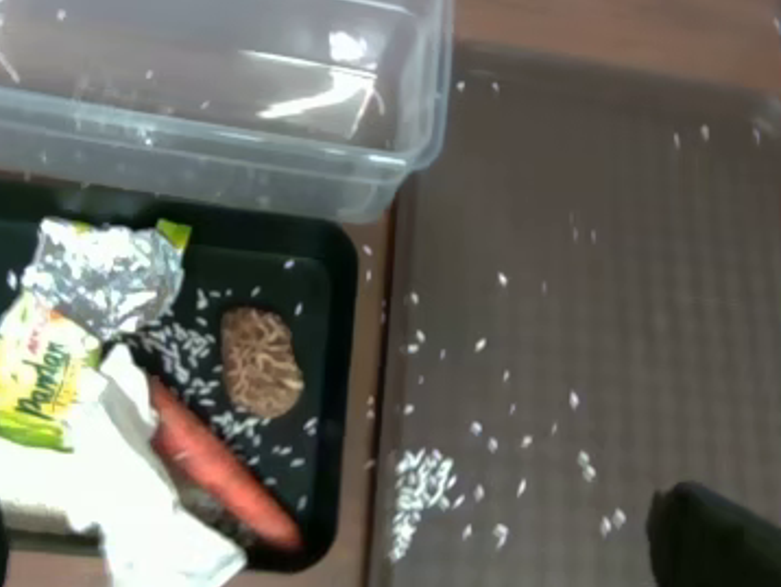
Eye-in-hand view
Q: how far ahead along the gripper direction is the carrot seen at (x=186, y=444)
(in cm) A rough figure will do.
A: The fingertips would draw even with the carrot seen at (x=186, y=444) after a forward move of 22 centimetres.
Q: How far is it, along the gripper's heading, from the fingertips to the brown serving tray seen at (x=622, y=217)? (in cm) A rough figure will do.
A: In the gripper's forward direction, the gap from the tips to the brown serving tray seen at (x=622, y=217) measures 37 centimetres.
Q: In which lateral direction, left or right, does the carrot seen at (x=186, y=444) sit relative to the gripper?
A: Relative to the gripper, the carrot seen at (x=186, y=444) is on the left.
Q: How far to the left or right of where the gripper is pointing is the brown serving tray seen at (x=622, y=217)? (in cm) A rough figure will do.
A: Lining my fingers up with the brown serving tray seen at (x=622, y=217) takes a sideways move of 19 centimetres to the right.
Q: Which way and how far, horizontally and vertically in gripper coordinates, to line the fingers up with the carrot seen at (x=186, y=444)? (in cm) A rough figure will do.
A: To line the gripper up with the carrot seen at (x=186, y=444) in its own frame, it should move 7 centimetres to the left and 17 centimetres down.
